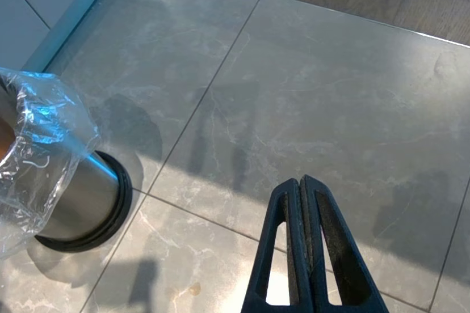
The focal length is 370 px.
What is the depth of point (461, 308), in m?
0.603
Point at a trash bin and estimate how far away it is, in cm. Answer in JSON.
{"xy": [8, 175], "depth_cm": 45.9}
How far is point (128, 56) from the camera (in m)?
0.824
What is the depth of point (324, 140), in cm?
72.3
